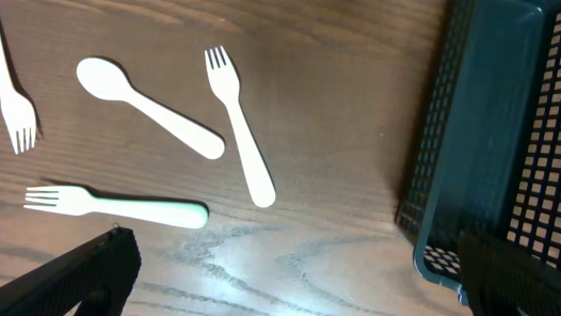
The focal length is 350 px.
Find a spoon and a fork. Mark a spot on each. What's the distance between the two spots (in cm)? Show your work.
Spoon: pixel (103, 80), depth ≈ 32.7 cm
Fork: pixel (16, 106), depth ≈ 32.0 cm
Difference in the image plane ≈ 8.3 cm
Depth difference = 32.7 - 32.0 = 0.7 cm
Total distance = √(difference in the image plane² + depth difference²) = √(8.3² + 0.7²) = 8.3 cm
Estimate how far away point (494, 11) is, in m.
0.356
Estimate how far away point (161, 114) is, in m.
0.329
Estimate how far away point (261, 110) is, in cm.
33.8
